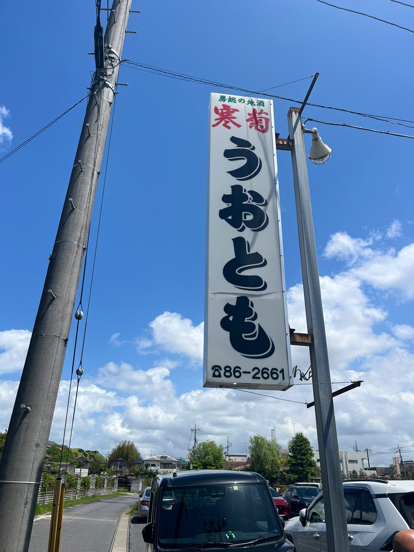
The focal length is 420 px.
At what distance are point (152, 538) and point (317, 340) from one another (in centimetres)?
285

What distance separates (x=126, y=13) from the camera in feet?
22.6

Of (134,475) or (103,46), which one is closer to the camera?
(103,46)

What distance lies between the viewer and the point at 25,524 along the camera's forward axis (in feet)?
11.3

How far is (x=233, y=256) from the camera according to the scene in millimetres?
5234

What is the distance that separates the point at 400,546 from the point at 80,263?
12.2 feet

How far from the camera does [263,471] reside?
5834 cm

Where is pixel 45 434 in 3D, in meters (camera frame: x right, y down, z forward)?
(-1.47, 1.44, 3.78)

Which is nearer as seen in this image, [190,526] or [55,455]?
[190,526]

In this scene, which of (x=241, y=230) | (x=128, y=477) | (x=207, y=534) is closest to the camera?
(x=207, y=534)

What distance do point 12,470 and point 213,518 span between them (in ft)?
7.50

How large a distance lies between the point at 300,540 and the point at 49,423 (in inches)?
184

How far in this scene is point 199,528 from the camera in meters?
4.51

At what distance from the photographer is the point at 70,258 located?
4.48m

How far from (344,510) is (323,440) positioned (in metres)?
0.65

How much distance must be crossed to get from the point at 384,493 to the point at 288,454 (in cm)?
6334

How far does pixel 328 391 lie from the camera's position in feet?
14.5

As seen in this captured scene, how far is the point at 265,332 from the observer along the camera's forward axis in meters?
4.84

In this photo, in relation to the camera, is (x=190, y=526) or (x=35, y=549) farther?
(x=35, y=549)

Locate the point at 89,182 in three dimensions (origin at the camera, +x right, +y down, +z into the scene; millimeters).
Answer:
(-1420, -1135, 5043)

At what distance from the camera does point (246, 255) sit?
17.3 feet

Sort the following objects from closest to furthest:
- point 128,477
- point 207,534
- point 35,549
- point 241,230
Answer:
1. point 207,534
2. point 241,230
3. point 35,549
4. point 128,477

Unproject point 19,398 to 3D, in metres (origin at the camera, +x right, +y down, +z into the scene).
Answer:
(-1.70, 1.11, 3.77)
